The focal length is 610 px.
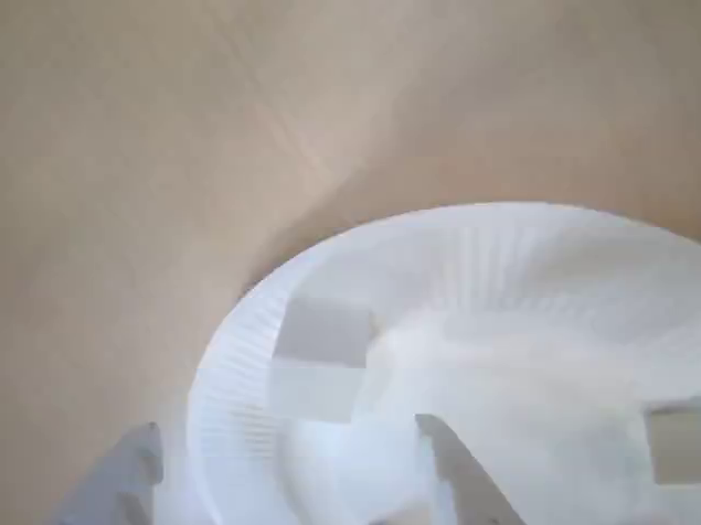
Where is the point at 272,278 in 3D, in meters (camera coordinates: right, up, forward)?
(-0.021, -0.004, 0.158)

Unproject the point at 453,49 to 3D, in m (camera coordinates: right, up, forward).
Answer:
(0.023, 0.050, 0.131)

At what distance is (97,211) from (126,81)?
44mm

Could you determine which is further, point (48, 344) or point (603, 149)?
point (48, 344)

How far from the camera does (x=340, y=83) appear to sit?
0.14 m

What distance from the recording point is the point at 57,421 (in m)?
0.23

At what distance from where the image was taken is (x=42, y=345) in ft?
0.70

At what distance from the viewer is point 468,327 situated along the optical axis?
156mm

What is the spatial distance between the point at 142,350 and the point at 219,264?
50mm

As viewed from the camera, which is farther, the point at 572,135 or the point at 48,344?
the point at 48,344

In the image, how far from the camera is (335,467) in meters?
0.19

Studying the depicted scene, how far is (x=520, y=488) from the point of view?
17.4 cm

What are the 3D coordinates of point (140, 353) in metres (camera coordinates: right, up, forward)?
(-0.073, -0.031, 0.195)

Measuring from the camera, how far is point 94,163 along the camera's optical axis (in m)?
0.17

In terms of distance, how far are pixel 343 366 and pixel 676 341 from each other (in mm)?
85

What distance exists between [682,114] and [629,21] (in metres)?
0.03

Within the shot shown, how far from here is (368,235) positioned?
0.15 meters

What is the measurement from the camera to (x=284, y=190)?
0.515 feet

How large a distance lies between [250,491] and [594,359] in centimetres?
13.0
